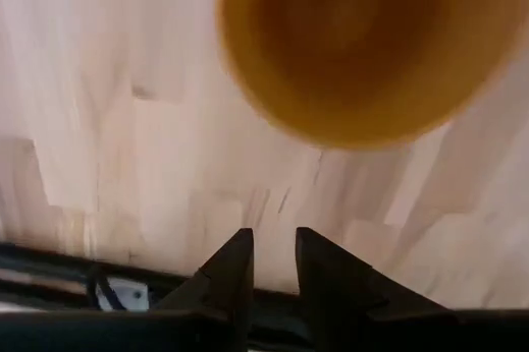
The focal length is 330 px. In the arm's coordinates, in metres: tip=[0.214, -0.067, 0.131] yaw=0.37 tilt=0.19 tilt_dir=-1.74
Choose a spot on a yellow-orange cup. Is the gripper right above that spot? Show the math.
Yellow-orange cup: pixel (397, 44)
Spot straight below the gripper: (281, 115)
Offset right in the image: about 0.065 m
Offset up in the image: about 0.049 m
Image right, in the arm's axes = (cos(yaw), sin(yaw)) = (cos(0.37), sin(0.37)) = (0.932, 0.362)
Image up, in the arm's axes = (-sin(yaw), cos(yaw)) = (-0.362, 0.932)
Move = offset right * image right + offset up * image up = 0.065 * (0.932, 0.362) + 0.049 * (-0.362, 0.932) = (0.043, 0.069) m
Goal = tip + move = (0.214, -0.067) + (0.043, 0.069) = (0.257, 0.002) m
Distance to move = sqrt(0.043^2 + 0.069^2) = 0.081 m
Lined up (within 0.02 m)? 0.081 >= 0.02, so no
